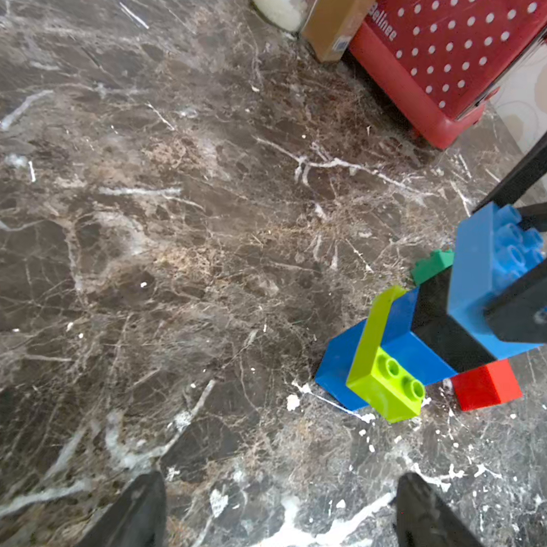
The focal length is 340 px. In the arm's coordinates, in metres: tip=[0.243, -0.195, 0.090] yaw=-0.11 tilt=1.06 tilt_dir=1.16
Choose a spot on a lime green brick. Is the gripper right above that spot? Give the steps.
Lime green brick: at (386, 385)
Spot straight below the gripper: (194, 496)
Gap right in the picture ≈ 0.068 m
Gap up in the picture ≈ 0.042 m
Picture right, in the arm's axes = (cos(yaw), sin(yaw)) = (cos(-0.11), sin(-0.11)) = (0.994, -0.110)
Picture up, in the arm's axes = (-sin(yaw), cos(yaw)) = (0.110, 0.994)
Move = gap right * picture right + gap up * picture up = 0.068 * (0.994, -0.110) + 0.042 * (0.110, 0.994) = (0.072, 0.034) m
Goal = tip + move = (0.243, -0.195) + (0.072, 0.034) = (0.315, -0.161) m
Distance to move = sqrt(0.072^2 + 0.034^2) = 0.080 m
Lined up (within 0.02 m)? 0.080 >= 0.02, so no
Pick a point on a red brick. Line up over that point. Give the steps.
Red brick: at (486, 385)
Spot straight below the gripper: (194, 496)
Gap right in the picture ≈ 0.202 m
Gap up in the picture ≈ 0.068 m
Picture right, in the arm's axes = (cos(yaw), sin(yaw)) = (cos(-0.11), sin(-0.11)) = (0.994, -0.110)
Picture up, in the arm's axes = (-sin(yaw), cos(yaw)) = (0.110, 0.994)
Move = gap right * picture right + gap up * picture up = 0.202 * (0.994, -0.110) + 0.068 * (0.110, 0.994) = (0.208, 0.045) m
Goal = tip + move = (0.243, -0.195) + (0.208, 0.045) = (0.451, -0.150) m
Distance to move = sqrt(0.208^2 + 0.045^2) = 0.213 m
Lined up already (within 0.02 m)? 0.213 >= 0.02, so no
